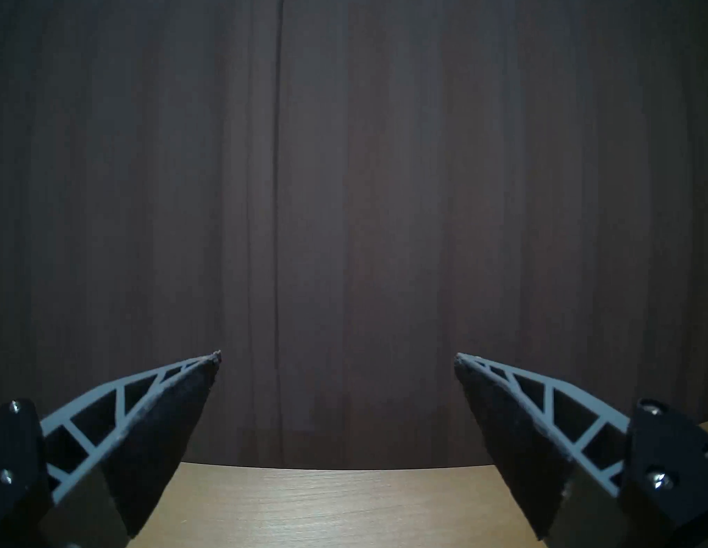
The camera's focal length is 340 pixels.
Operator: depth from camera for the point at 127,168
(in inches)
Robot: About 31.7in
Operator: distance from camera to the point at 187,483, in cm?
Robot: About 31.7cm
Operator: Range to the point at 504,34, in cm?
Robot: About 81.4cm
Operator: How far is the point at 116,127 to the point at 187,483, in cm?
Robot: About 89.5cm
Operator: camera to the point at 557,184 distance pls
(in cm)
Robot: About 85.4cm
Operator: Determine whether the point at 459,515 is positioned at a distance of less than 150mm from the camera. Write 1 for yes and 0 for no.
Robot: 0
